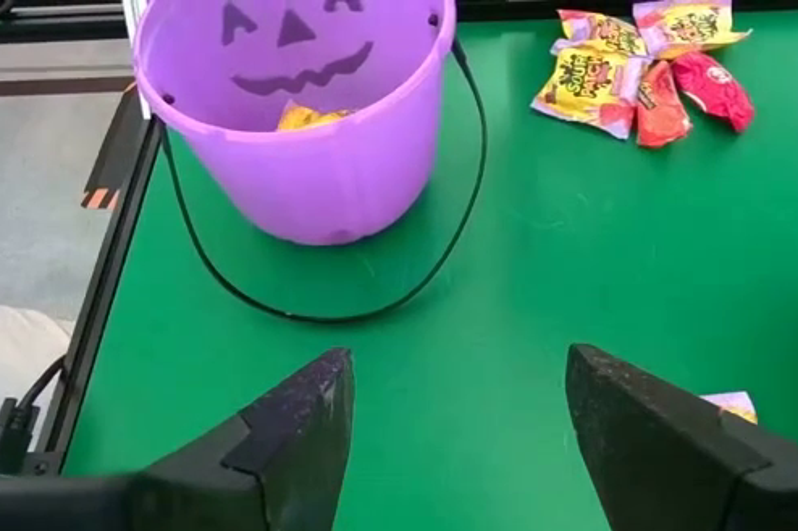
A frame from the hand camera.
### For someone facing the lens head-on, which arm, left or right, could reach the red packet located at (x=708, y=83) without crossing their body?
Left.

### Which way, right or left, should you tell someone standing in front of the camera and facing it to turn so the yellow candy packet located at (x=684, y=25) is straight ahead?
Left.

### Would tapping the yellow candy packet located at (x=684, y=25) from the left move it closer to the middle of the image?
No.

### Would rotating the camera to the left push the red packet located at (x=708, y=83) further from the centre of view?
Yes.

